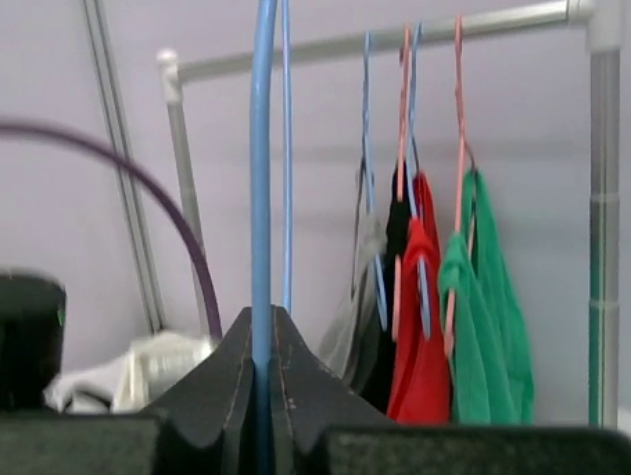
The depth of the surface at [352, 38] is 524 mm.
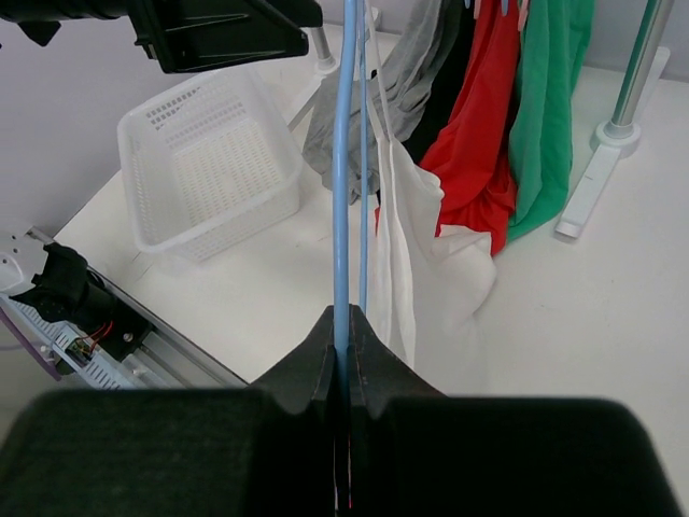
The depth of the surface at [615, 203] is 555 mm.
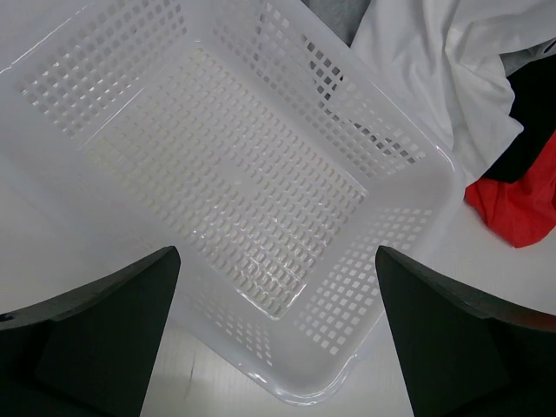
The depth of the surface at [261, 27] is 321 mm.
